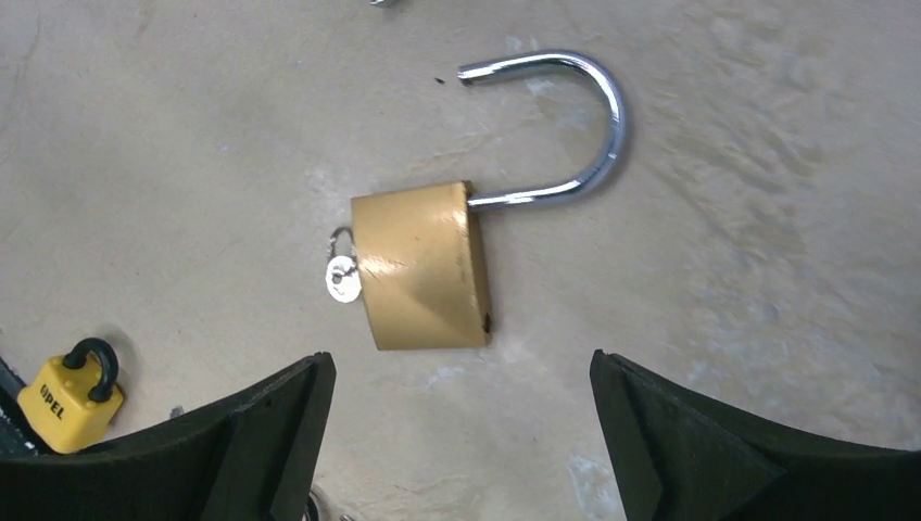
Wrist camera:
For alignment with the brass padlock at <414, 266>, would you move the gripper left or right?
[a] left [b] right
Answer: a
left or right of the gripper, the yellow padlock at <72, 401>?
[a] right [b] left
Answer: b
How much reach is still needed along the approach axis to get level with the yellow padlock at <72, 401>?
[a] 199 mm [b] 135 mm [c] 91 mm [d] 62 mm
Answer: d
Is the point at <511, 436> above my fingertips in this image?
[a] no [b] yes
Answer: a
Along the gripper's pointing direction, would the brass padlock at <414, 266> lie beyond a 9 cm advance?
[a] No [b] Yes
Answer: a
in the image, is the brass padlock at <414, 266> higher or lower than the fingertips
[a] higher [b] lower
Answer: a
